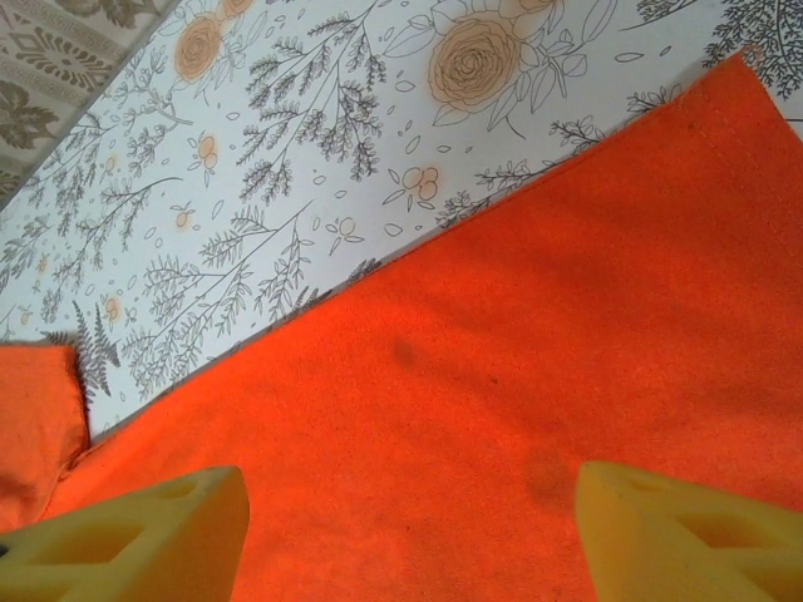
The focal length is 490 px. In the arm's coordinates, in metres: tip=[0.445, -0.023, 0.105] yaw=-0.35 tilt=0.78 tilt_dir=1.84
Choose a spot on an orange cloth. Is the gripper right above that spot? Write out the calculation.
Orange cloth: at (611, 316)
Going straight down, the gripper lands at: (535, 438)
Gap right in the picture ~ 0.028 m
Gap up in the picture ~ 0.041 m
Picture right, in the arm's axes = (cos(yaw), sin(yaw)) = (cos(-0.35), sin(-0.35)) = (0.939, -0.343)
Picture up, in the arm's axes = (-sin(yaw), cos(yaw)) = (0.343, 0.939)
Move = gap right * picture right + gap up * picture up = 0.028 * (0.939, -0.343) + 0.041 * (0.343, 0.939) = (0.040, 0.029) m
Target = tip + move = (0.445, -0.023) + (0.040, 0.029) = (0.485, 0.006) m
Length of the move = sqrt(0.040**2 + 0.029**2) = 0.049 m
Lined up (within 0.02 m)? 0.049 >= 0.02, so no
